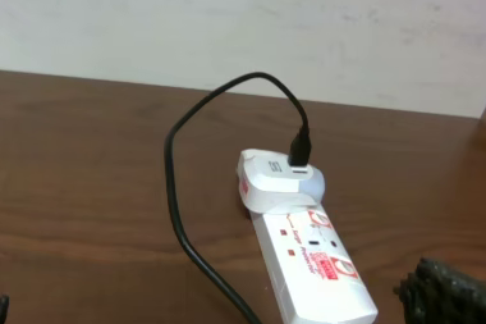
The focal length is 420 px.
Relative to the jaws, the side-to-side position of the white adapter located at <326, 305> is 8.8 cm right.
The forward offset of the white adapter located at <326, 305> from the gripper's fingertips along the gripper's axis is 13.4 cm.
